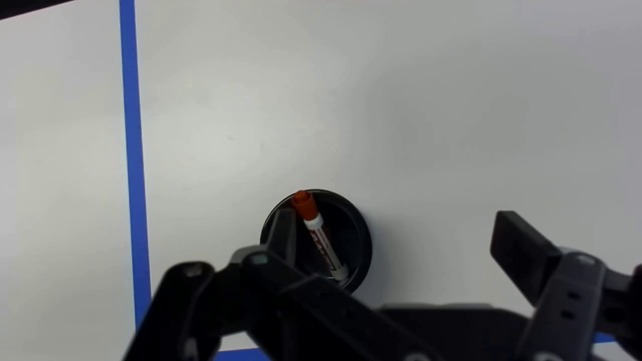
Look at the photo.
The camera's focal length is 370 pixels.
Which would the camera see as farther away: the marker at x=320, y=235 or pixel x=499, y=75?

pixel x=499, y=75

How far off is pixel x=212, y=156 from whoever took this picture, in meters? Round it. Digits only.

0.46

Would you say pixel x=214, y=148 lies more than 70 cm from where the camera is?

no

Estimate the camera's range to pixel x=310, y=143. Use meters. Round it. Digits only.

0.44

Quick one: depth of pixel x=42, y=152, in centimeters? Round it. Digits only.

51

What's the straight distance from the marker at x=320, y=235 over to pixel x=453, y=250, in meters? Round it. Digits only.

0.15

